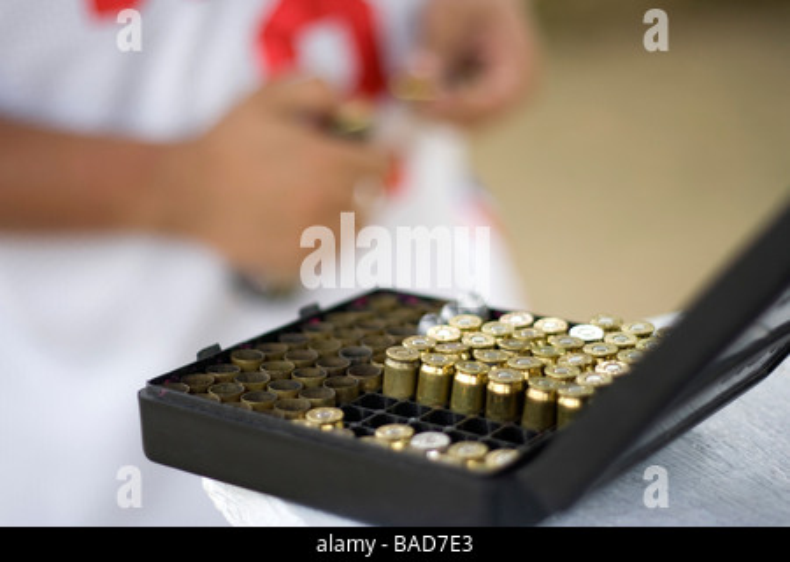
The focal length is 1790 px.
Input: From this photo, how wide is the brass cartridge seen at (469, 389)? Measure in centimetres. Tell me briefly.
Output: Just about 1.1 centimetres.
